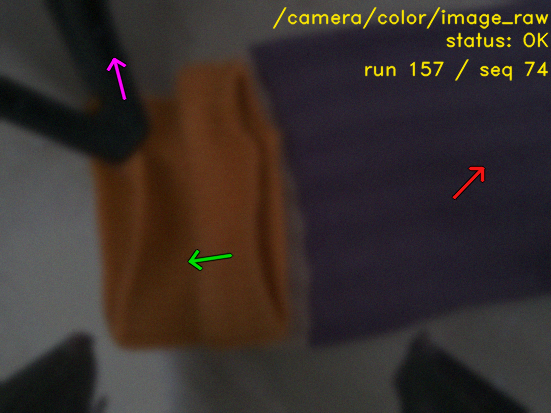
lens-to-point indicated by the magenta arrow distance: 10.9 cm
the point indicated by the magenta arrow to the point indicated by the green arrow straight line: 5.6 cm
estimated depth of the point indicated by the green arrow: 12.2 cm
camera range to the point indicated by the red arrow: 12.7 cm
